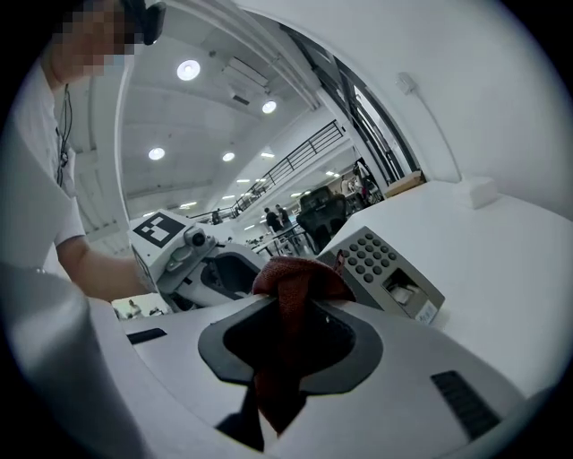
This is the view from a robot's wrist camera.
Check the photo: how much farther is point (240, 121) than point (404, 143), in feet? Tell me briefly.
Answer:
Something like 9.6 ft.
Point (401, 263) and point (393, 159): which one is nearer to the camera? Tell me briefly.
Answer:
The nearer one is point (401, 263).
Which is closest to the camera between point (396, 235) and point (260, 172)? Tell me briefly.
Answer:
Closer: point (396, 235)
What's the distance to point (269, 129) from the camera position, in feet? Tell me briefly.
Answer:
About 16.2 ft.
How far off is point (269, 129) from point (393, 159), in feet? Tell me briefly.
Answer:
Roughly 16.4 ft in a straight line.
